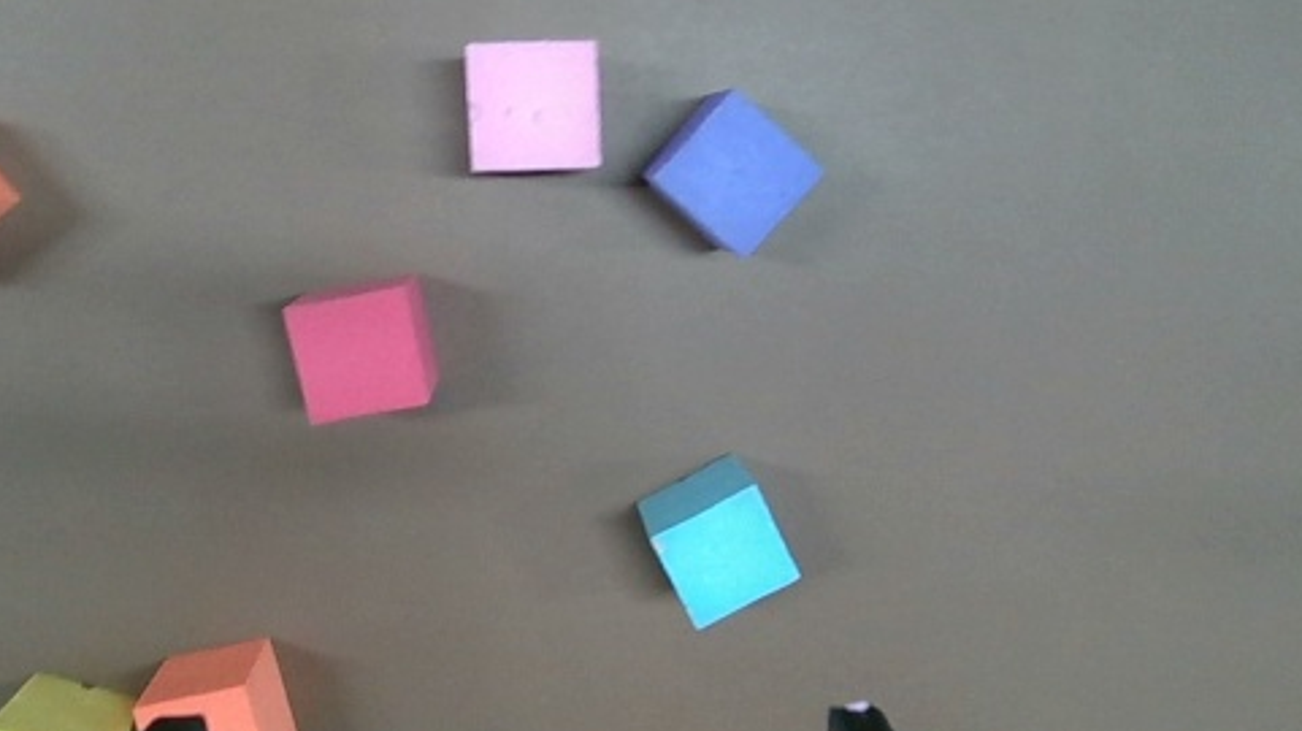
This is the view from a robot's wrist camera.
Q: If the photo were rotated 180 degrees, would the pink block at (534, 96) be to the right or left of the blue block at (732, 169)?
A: right
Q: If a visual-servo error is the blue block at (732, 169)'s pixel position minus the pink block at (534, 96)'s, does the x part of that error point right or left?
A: right
